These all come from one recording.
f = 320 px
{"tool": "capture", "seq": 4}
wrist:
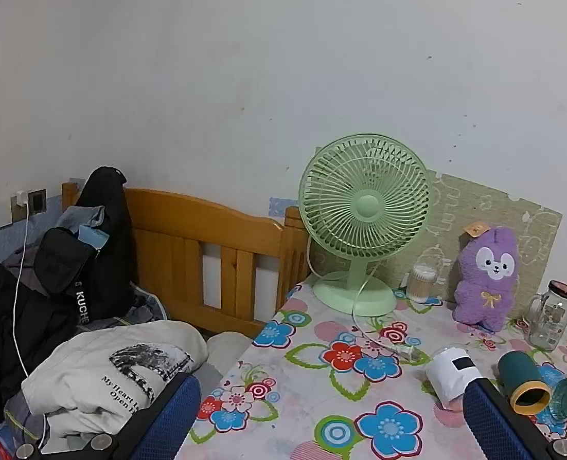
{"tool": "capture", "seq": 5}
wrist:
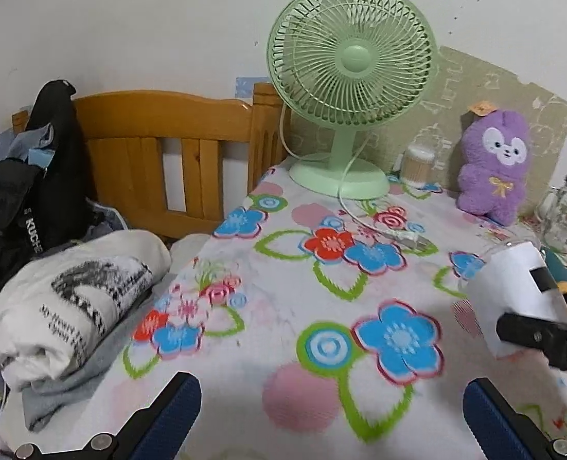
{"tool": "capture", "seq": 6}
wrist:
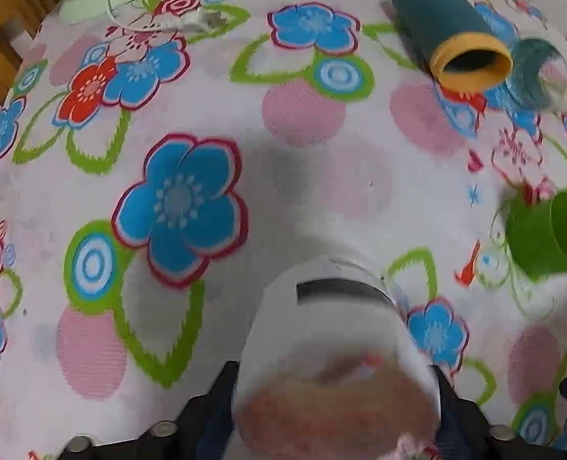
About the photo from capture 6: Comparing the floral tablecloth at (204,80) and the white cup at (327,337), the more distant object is the floral tablecloth.
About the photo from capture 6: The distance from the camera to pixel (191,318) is 16.1 centimetres.
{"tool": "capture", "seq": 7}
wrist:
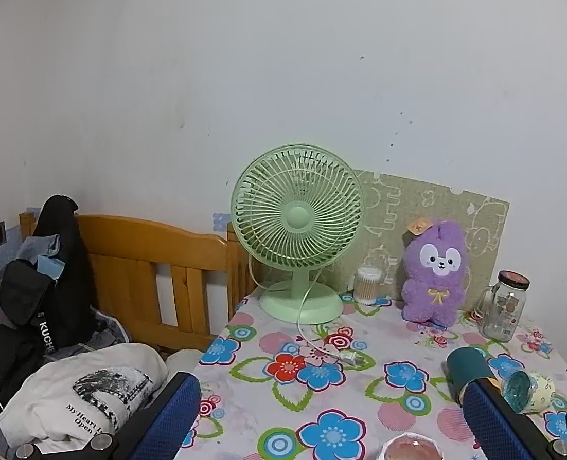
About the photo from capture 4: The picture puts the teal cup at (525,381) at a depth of 30.2 centimetres.
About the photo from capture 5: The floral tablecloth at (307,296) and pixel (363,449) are 15.0 centimetres apart.
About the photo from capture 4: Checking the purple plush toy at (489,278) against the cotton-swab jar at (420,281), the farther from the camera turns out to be the cotton-swab jar.
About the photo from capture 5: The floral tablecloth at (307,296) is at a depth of 28.7 centimetres.
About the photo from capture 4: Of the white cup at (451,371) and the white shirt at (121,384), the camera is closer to the white cup.
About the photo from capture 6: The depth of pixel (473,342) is 15.5 centimetres.
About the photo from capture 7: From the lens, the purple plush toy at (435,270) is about 57.8 centimetres away.
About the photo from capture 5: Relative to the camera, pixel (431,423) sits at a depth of 17.7 centimetres.
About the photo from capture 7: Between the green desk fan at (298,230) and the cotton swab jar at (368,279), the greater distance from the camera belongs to the cotton swab jar.
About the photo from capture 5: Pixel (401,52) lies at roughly 33.3 centimetres from the camera.
